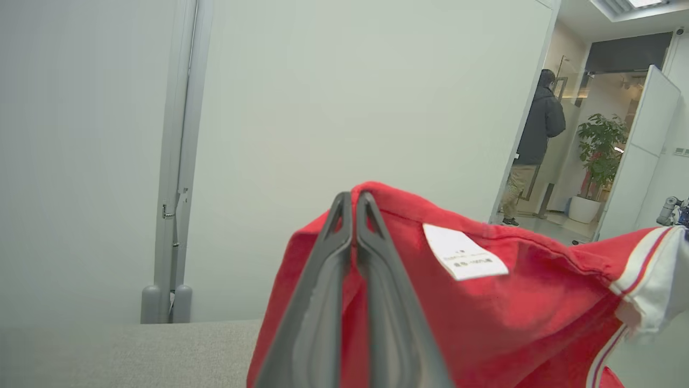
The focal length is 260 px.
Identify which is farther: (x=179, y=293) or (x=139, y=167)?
(x=179, y=293)

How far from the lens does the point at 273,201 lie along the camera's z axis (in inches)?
26.23

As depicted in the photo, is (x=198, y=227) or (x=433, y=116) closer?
(x=198, y=227)

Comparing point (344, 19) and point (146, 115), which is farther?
point (344, 19)

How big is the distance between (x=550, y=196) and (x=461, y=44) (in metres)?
3.92

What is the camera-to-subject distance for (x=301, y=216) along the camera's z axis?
0.70 meters

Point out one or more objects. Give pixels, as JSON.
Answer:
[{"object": "potted plant", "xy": [597, 156]}, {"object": "red cloth", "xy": [485, 313]}, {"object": "person", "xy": [538, 135]}]

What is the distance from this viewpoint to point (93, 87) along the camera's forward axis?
0.48 meters

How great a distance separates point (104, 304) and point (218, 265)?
26.6 cm

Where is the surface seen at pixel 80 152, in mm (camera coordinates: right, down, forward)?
(-526, -65, 495)

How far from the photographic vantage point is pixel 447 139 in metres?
0.78

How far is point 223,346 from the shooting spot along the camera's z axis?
0.36 meters

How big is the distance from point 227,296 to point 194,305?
8.1 centimetres

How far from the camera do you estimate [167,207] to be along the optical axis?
58.3cm

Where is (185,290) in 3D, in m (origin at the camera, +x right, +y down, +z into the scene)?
(-0.399, 0.265, 0.644)

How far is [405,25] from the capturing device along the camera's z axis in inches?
26.10

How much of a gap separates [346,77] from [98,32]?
0.50 m

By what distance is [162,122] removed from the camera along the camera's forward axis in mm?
538
